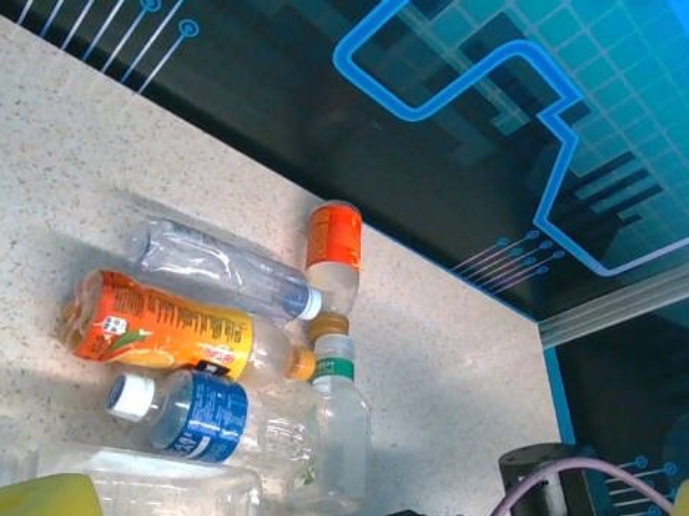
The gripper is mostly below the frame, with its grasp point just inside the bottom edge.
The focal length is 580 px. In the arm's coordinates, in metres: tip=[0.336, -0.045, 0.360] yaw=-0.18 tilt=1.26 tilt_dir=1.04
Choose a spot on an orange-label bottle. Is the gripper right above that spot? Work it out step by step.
Orange-label bottle: at (127, 321)
Going straight down, the gripper lands: left of the image
Error right in the image ~ 0.046 m
Error up in the image ~ 0.185 m
Image right, in the arm's axes = (cos(yaw), sin(yaw)) = (cos(-0.18), sin(-0.18)) = (0.984, -0.179)
Image up, in the arm's axes = (-sin(yaw), cos(yaw)) = (0.179, 0.984)
Move = error right * image right + error up * image up = 0.046 * (0.984, -0.179) + 0.185 * (0.179, 0.984) = (0.078, 0.174) m
New position = tip + move = (0.336, -0.045) + (0.078, 0.174) = (0.414, 0.129) m
Length of the move = sqrt(0.078**2 + 0.174**2) = 0.191 m
Lined up (within 0.02 m)? 0.191 >= 0.02, so no
